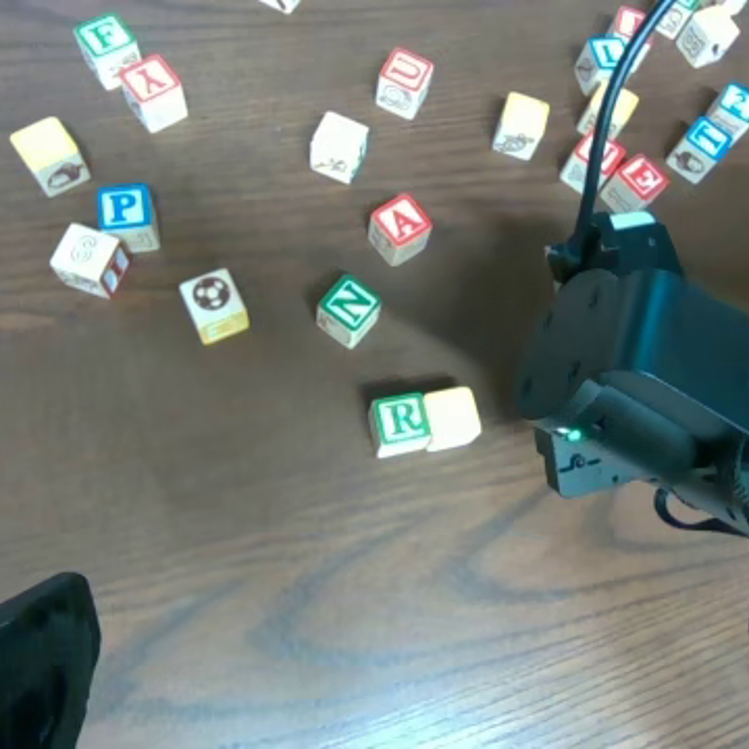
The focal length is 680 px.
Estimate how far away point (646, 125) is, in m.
0.53
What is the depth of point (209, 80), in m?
0.47
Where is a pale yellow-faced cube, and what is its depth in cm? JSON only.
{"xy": [523, 123], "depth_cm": 47.3}
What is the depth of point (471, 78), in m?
0.52
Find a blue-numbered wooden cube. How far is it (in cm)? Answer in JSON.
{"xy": [130, 225], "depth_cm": 40.1}
